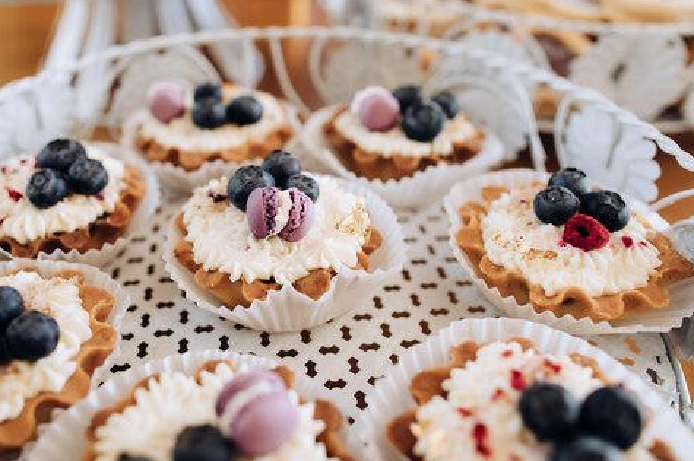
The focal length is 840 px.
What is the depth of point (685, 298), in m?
0.24
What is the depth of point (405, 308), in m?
0.27
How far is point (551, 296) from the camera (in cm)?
24.1
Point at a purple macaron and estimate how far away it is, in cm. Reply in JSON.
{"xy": [257, 412], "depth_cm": 18.7}
